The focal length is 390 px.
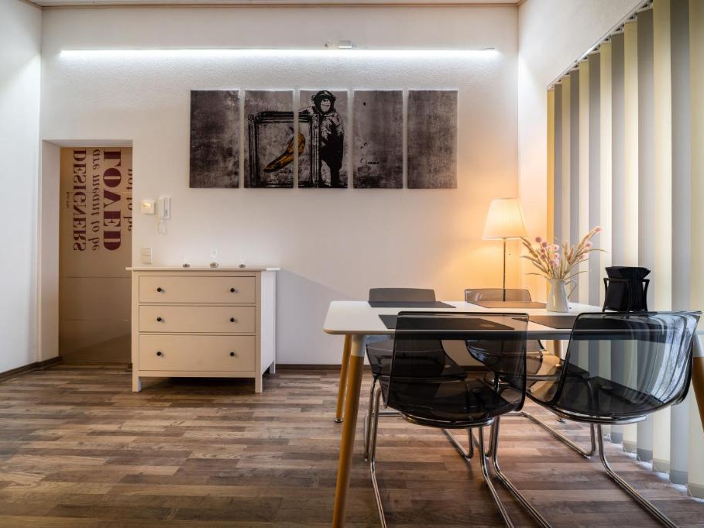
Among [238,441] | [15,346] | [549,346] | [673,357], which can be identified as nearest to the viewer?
[673,357]

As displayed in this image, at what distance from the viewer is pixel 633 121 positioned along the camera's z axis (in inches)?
83.6

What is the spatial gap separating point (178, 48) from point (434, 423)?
3.95 metres

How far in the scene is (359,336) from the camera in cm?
146

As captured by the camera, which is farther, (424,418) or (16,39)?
(16,39)

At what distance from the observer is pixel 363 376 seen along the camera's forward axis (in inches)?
140

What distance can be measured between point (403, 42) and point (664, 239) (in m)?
2.83

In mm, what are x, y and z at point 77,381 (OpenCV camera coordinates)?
(-2359, 1008, 3275)

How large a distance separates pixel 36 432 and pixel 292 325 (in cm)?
197

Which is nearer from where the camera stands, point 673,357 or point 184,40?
point 673,357

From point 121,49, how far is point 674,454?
16.6 ft

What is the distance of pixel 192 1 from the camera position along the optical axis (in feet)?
11.7

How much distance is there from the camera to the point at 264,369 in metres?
3.17

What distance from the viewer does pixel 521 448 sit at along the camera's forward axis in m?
2.16

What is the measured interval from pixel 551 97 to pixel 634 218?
4.53 ft

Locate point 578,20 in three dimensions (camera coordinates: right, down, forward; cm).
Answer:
(155, -166, 266)

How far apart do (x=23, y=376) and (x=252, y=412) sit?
7.79 feet

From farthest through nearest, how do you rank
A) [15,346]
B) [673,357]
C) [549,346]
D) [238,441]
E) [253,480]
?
1. [15,346]
2. [549,346]
3. [238,441]
4. [253,480]
5. [673,357]

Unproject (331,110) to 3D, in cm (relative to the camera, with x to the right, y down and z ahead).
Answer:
(-20, -145, 365)

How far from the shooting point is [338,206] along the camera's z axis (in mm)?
3663

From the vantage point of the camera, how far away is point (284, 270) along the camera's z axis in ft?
12.1

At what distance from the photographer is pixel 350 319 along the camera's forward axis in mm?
1694

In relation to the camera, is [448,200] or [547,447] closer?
[547,447]
